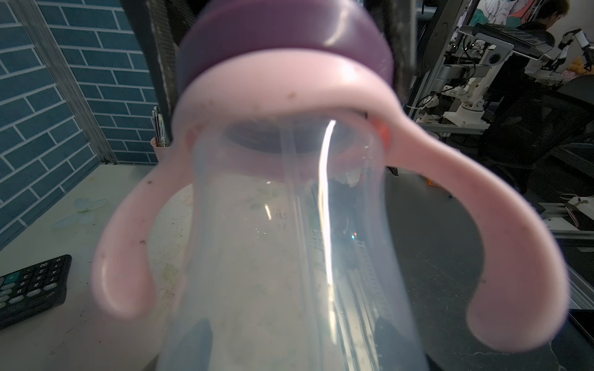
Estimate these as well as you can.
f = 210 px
What's the camera depth reading for the spot at pixel (138, 111)?
(A) 98.4 cm
(B) 62.2 cm
Answer: B
what is distance of the spot at pixel (65, 330) to the camera
(A) 75.3 cm
(B) 34.3 cm
(C) 50.8 cm
Answer: B
The spot at pixel (114, 118) or the spot at pixel (81, 354), farther from camera?
(A) the spot at pixel (81, 354)
(B) the spot at pixel (114, 118)
Answer: B
In terms of depth, which comes first from the camera: the spot at pixel (104, 181) or the spot at pixel (44, 309)?
(A) the spot at pixel (104, 181)
(B) the spot at pixel (44, 309)
Answer: B
At what distance from the camera does the spot at pixel (95, 214) appear?
(A) 18.3 cm
(B) 31.1 cm
(C) 52.8 cm
(D) 10.8 cm
Answer: C
How far do you reckon the spot at pixel (95, 214) is from the spot at pixel (114, 118)?
(A) 53.2 cm
(B) 29.2 cm
(C) 16.0 cm
Answer: B
In three-dimensional space, how far apart are the spot at pixel (81, 354) and the spot at pixel (138, 111)?
(A) 232.4 cm
(B) 115.4 cm
(C) 57.3 cm
Answer: C
